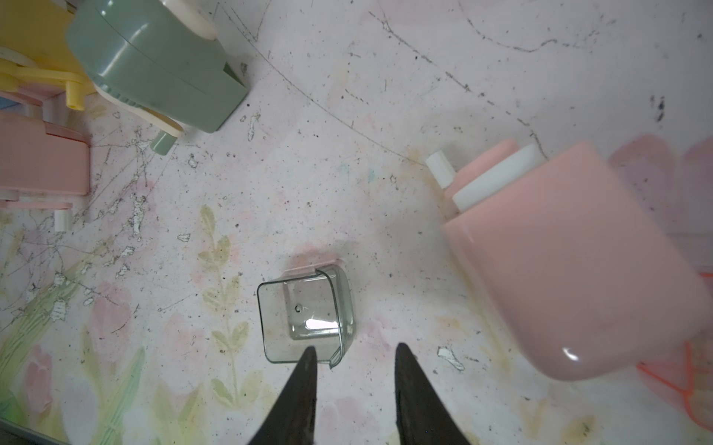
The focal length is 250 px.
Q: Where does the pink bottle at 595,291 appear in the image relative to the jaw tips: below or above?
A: above
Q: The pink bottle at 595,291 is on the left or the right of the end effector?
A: right
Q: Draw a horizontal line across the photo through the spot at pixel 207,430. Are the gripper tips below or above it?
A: above
